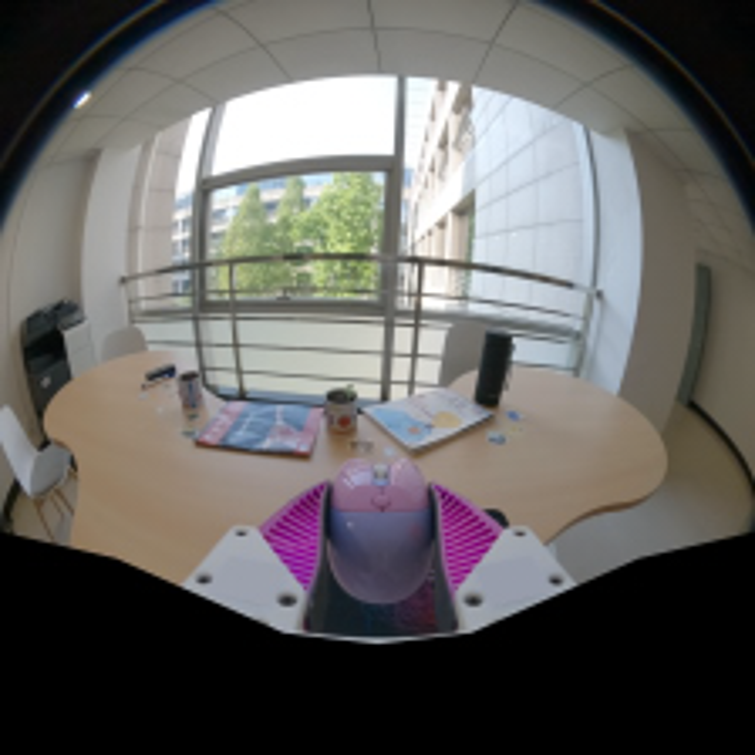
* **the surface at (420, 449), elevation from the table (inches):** 0.0
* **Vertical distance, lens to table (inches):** 14.8
